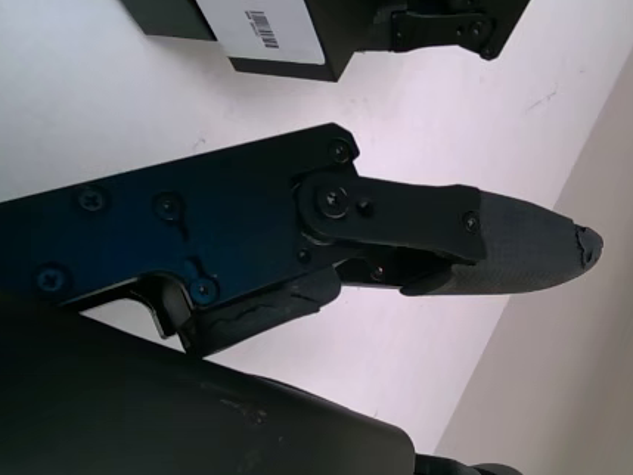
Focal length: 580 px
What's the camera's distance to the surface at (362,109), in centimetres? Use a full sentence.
The distance from the camera to the surface at (362,109) is 35.2 cm.
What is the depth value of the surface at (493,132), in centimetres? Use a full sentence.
Along the camera's viewing axis, the surface at (493,132) is 51.0 cm out.
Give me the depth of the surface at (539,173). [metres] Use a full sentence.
The camera is separated from the surface at (539,173) by 0.651 m.
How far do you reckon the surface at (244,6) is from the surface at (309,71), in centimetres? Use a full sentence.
distance from the surface at (244,6) to the surface at (309,71) is roughly 3.0 cm
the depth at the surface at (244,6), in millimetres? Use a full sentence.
The camera sees the surface at (244,6) at a depth of 185 mm.
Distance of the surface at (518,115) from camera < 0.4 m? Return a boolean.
False
